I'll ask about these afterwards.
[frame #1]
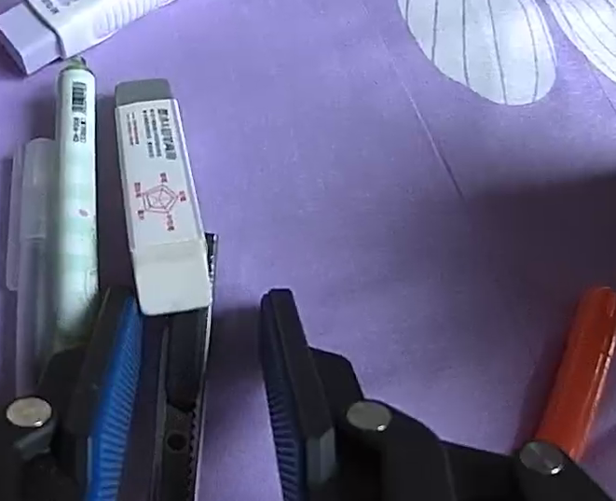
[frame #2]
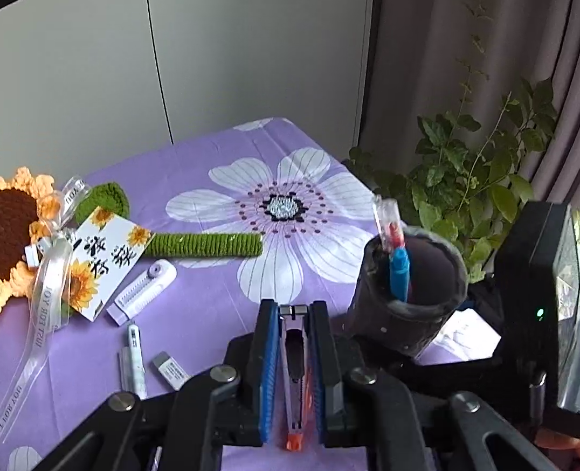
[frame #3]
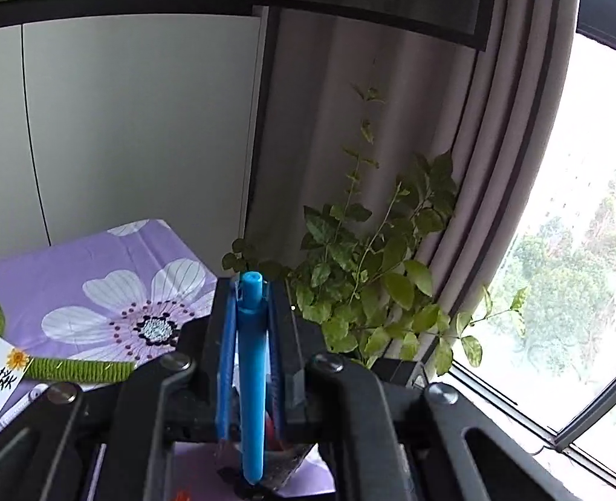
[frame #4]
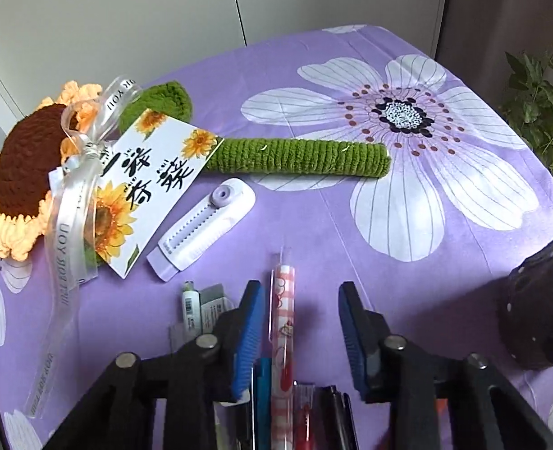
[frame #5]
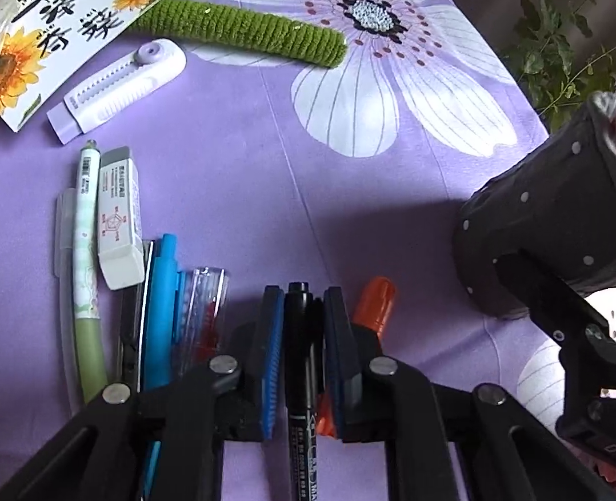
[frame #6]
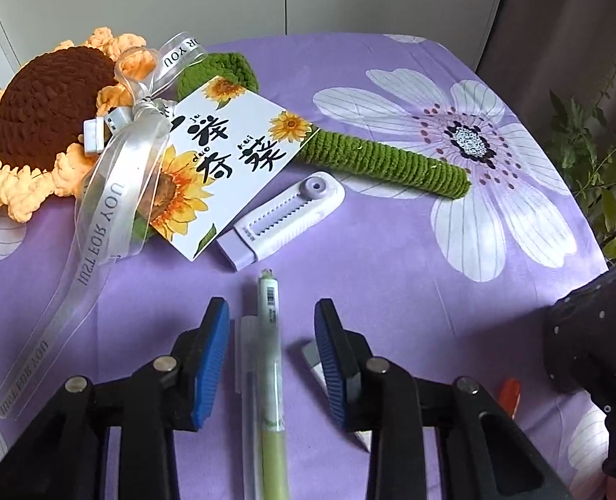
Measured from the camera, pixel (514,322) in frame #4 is 98 mm away.
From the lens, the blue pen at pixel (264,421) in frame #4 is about 108 mm away.
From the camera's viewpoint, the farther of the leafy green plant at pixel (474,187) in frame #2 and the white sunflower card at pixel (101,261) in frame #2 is the leafy green plant.
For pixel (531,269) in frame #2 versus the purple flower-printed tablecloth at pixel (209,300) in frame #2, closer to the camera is pixel (531,269) in frame #2.
